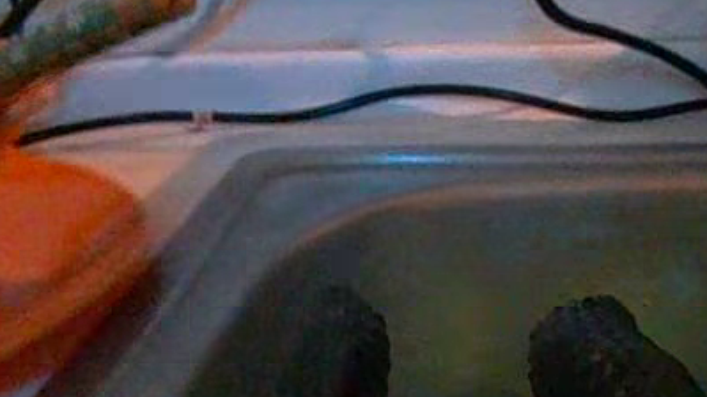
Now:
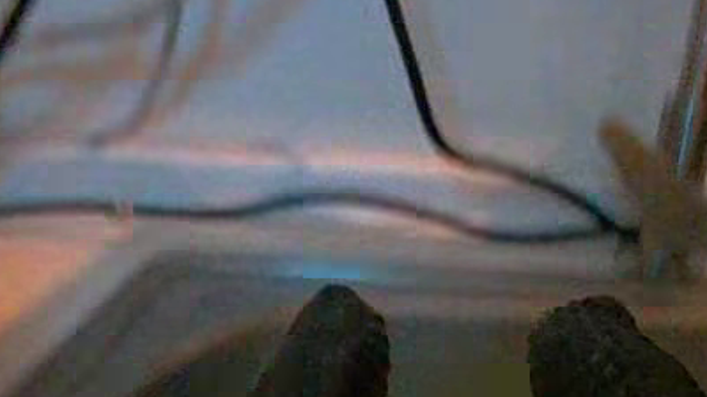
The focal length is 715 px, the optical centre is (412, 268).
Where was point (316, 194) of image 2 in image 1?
[402, 87]
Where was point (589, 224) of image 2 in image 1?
[702, 94]
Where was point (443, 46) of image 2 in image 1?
out of view
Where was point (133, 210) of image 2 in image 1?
[212, 118]
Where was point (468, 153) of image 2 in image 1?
[564, 27]
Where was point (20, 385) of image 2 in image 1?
[133, 285]
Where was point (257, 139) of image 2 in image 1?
[334, 31]
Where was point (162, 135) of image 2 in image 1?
[233, 36]
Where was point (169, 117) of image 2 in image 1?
[239, 15]
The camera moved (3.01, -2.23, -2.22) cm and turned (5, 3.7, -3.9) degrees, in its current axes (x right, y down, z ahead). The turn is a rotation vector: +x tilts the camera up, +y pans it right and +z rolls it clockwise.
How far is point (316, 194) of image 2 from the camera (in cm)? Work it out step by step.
Same point in image 1: (402, 87)
Lens distortion: small
With the camera's turn undone = (402, 87) rotated by (-5, -3.7, 3.9) degrees = (366, 150)
Disparity in x = 366 - 316 = 50 px
Pixels from centre = 366 - 412 = -46 px
Depth = (focal length * move right - pixels from centre * move ahead) / disparity = (715 * 3.01 - (-46) * (-2.22)) / 50 = (2152.15 - 102.12) / 50 = 2050.03 / 50 = 41.0 cm
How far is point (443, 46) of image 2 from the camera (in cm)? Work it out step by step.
Same point in image 1: out of view, so can't triangulate
Depth by eye ≈ 37.9 cm
